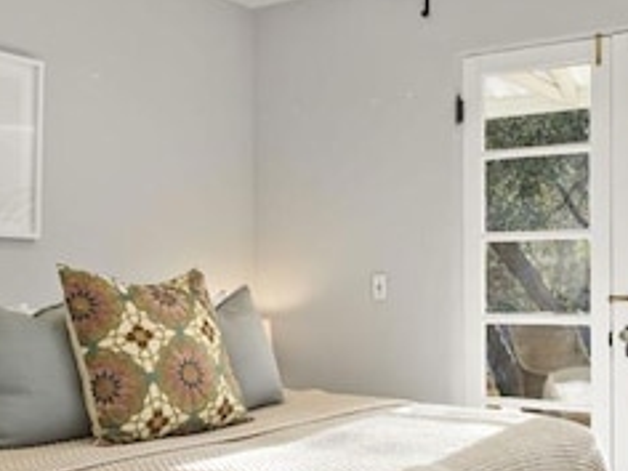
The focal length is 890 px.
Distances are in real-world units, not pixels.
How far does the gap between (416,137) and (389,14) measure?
55 centimetres

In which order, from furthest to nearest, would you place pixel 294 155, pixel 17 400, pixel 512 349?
pixel 294 155, pixel 512 349, pixel 17 400

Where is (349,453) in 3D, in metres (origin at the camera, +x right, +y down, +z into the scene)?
(0.09, 0.52, 2.08)

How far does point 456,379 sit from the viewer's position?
142 inches

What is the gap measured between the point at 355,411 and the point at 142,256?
52.1 inches

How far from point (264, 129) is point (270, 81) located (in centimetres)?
22

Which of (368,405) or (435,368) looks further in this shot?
(435,368)

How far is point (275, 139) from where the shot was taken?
422 centimetres

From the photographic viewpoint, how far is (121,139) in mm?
3671

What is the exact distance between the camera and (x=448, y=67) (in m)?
3.67

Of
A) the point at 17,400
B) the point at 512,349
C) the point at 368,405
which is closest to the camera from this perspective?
the point at 17,400

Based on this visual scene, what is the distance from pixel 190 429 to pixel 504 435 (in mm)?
842

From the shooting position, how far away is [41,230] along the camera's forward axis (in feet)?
11.0

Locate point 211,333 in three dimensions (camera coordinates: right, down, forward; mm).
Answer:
(-292, 289, 2625)

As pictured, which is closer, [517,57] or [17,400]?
[17,400]

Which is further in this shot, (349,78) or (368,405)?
(349,78)

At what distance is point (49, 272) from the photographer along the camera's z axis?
133 inches

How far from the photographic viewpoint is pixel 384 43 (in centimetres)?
387

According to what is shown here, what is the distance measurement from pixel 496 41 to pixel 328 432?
1864mm

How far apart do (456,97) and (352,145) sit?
21.1 inches

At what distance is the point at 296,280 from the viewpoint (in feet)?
13.5

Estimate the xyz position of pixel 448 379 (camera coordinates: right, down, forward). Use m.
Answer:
(0.56, 0.59, 3.62)

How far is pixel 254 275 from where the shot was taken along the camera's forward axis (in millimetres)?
4251
